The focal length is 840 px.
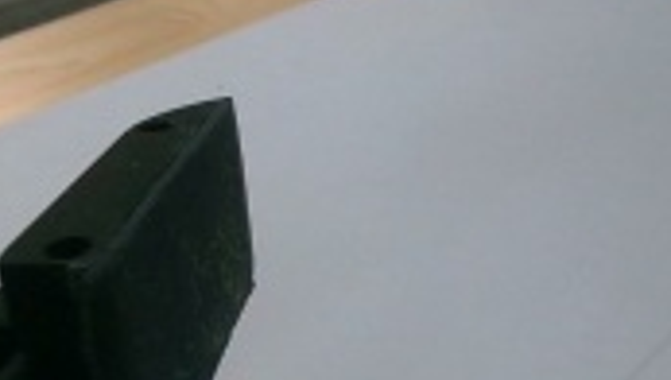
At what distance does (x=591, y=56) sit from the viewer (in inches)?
19.42

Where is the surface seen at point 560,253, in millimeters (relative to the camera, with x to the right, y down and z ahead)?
(102, 29, 370)

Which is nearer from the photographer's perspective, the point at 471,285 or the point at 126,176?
the point at 126,176

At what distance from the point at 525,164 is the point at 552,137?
0.095 ft

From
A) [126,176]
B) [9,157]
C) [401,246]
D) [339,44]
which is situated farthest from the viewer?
[339,44]

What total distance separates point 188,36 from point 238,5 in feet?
0.151

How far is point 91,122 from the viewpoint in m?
0.441

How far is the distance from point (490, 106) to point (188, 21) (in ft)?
0.685

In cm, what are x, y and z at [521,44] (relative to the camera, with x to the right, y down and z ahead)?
(11.3, -8.8, 50.0)

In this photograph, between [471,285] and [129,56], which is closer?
[471,285]

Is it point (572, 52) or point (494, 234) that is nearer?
point (494, 234)

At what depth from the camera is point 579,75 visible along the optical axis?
1.564 ft

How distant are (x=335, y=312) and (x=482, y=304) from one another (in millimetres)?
61

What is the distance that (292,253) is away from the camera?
0.369 meters

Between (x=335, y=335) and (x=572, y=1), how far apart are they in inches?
12.47

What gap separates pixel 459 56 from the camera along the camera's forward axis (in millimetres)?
488

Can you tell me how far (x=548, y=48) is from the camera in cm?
49.9

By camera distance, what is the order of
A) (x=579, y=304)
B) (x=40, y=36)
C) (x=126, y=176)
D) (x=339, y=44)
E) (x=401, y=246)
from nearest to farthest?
(x=126, y=176) < (x=579, y=304) < (x=401, y=246) < (x=339, y=44) < (x=40, y=36)

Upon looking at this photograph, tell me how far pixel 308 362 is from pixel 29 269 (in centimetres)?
25.5

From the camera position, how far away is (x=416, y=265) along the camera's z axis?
0.364 metres

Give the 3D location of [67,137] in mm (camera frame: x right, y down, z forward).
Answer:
(-124, -24, 432)

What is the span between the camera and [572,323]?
0.339m

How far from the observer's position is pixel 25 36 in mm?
537
